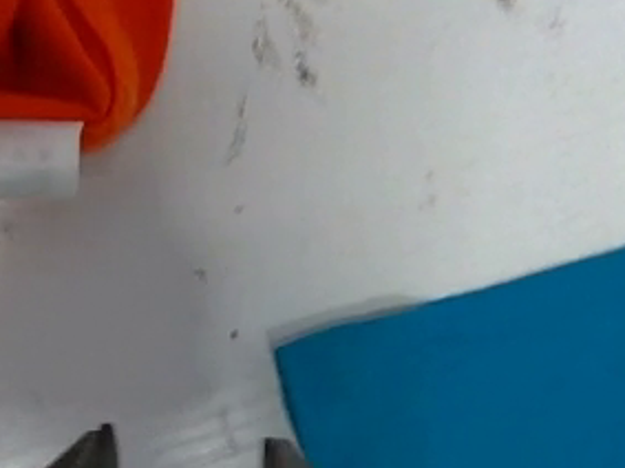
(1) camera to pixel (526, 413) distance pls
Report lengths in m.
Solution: I'd say 0.214 m.
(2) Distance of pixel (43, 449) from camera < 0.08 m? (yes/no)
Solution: No.
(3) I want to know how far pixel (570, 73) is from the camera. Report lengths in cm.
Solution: 20.8 cm.
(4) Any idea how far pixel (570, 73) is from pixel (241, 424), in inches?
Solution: Estimated: 4.3 in.
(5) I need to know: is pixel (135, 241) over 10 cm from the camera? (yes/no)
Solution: Yes.
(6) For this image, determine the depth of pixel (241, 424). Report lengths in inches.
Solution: Estimated at 7.7 in.
